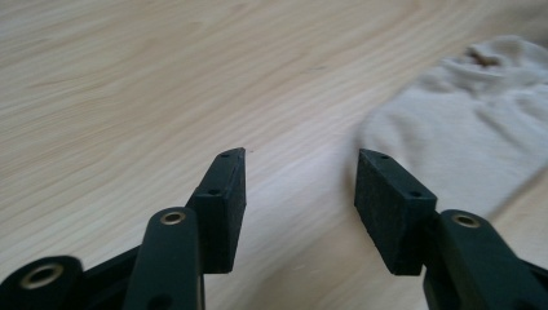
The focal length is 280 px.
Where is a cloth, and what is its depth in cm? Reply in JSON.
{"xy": [462, 127], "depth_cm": 18.0}
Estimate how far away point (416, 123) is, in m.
0.18
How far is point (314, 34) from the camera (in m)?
0.24
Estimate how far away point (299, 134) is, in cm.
18.1
